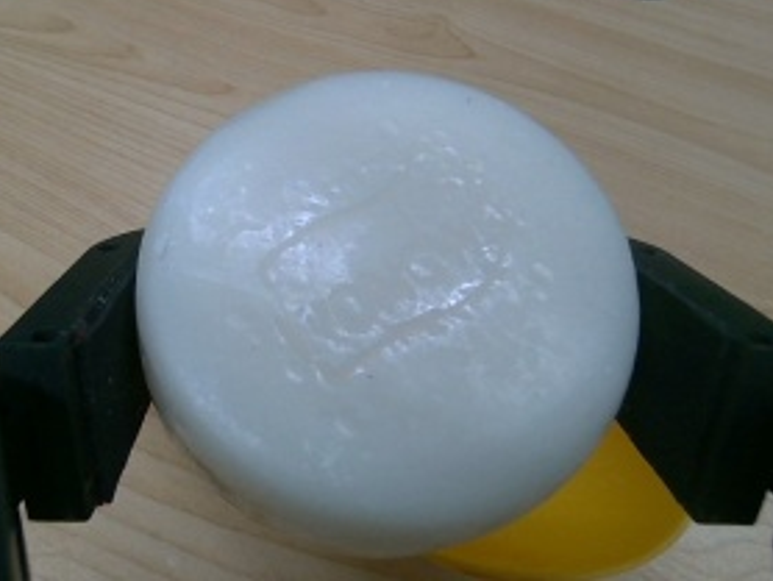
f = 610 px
A gripper closing on the round white soap bar needs an opening of about 6.2 cm.
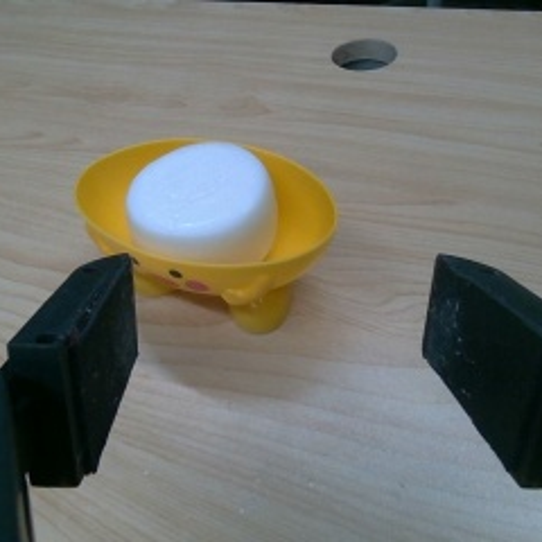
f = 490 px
A gripper closing on the white oval soap bar needs an opening of about 6.2 cm.
